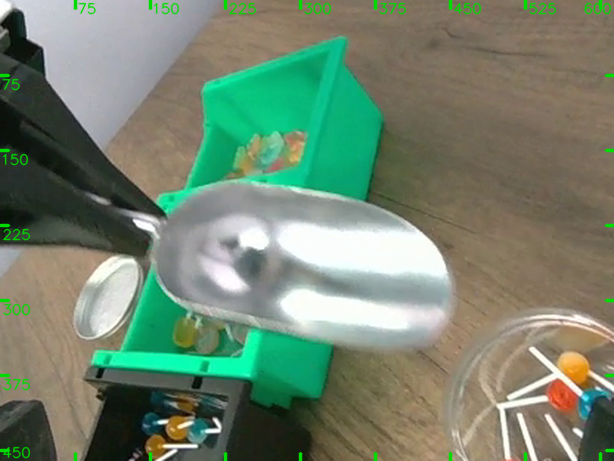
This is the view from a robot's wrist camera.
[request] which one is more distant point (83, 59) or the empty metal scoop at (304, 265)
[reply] Point (83, 59)
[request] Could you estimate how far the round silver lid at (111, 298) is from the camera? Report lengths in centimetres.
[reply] Approx. 54.4 cm
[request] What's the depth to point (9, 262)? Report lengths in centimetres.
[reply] Approx. 77.4 cm
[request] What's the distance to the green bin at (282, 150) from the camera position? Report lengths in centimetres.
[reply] Approx. 48.8 cm
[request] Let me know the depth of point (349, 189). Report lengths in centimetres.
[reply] Approx. 39.9 cm
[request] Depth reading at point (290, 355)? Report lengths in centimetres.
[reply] Approx. 33.7 cm
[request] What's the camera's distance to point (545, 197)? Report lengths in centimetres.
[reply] Approx. 33.7 cm
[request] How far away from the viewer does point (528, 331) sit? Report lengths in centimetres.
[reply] Approx. 30.3 cm
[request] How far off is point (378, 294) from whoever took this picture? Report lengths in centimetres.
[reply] Approx. 21.4 cm
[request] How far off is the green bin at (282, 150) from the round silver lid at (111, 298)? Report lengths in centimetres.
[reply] Approx. 21.8 cm
